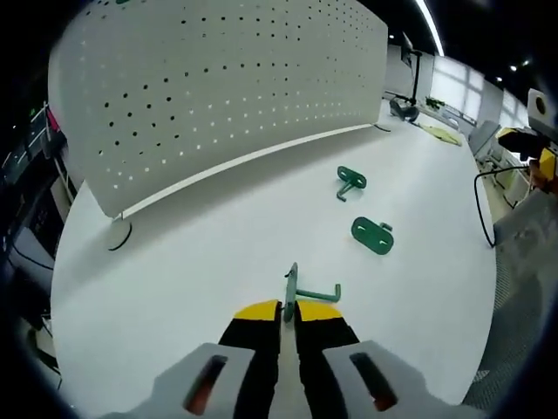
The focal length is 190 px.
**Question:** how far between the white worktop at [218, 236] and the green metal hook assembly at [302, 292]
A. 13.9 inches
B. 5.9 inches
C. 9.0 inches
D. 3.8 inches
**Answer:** D

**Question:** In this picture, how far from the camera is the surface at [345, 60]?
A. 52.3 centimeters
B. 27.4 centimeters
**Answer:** B

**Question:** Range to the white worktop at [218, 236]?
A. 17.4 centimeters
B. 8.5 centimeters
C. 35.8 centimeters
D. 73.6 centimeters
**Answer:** A

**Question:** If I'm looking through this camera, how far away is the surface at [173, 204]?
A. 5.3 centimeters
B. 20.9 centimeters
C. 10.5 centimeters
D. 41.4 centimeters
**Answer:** B

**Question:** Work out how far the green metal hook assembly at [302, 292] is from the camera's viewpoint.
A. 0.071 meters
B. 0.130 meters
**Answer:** B

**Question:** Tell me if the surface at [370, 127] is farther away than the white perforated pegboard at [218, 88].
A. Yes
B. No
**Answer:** A

